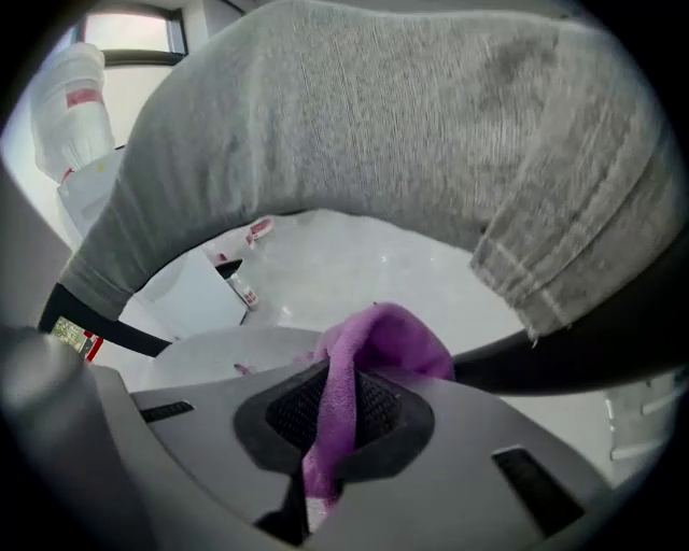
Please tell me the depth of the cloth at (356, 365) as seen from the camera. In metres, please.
About 0.098 m.
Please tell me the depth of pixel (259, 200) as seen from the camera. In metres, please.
About 0.151 m.
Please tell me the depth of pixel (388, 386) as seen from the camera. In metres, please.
About 0.071 m.
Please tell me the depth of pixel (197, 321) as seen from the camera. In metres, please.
About 0.482 m.
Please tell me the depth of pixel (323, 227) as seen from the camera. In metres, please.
About 1.315 m.
